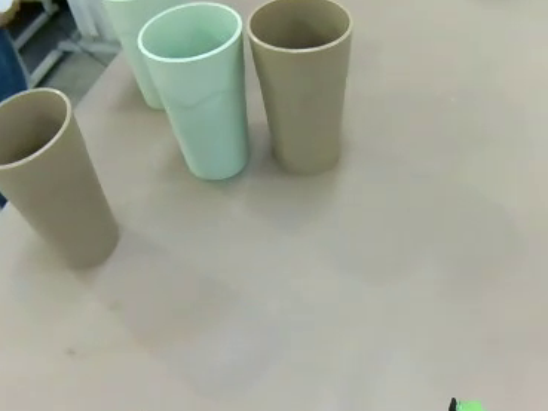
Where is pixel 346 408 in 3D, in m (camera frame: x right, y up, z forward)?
(0.058, -0.156, 0.393)

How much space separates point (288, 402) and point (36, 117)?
313 mm

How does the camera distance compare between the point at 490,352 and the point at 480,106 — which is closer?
the point at 490,352

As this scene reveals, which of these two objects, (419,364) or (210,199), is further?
(210,199)

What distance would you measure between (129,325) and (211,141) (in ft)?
0.600

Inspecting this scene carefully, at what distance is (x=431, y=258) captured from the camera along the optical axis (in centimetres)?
47.0

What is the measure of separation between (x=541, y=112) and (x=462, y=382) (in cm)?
35.4

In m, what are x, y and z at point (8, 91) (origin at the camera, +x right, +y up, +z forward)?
(-0.628, 0.287, 1.164)

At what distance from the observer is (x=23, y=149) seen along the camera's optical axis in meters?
0.428

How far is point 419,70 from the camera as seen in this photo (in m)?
0.631

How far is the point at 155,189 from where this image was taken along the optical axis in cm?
54.2

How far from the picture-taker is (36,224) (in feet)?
1.401

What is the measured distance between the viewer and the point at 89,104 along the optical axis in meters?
0.637

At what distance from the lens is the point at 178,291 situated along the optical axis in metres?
0.467

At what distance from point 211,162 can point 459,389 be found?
0.308m

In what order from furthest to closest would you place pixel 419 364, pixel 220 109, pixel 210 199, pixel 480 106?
pixel 480 106, pixel 210 199, pixel 220 109, pixel 419 364

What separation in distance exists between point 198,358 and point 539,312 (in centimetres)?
30.0

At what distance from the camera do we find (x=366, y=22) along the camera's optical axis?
2.289 feet

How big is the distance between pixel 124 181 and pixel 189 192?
7.5 centimetres

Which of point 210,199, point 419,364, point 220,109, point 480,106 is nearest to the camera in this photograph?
point 419,364

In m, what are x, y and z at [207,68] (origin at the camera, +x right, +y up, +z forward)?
(-0.052, 0.110, 0.421)

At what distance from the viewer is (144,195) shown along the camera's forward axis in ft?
1.765

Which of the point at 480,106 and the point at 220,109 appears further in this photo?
the point at 480,106
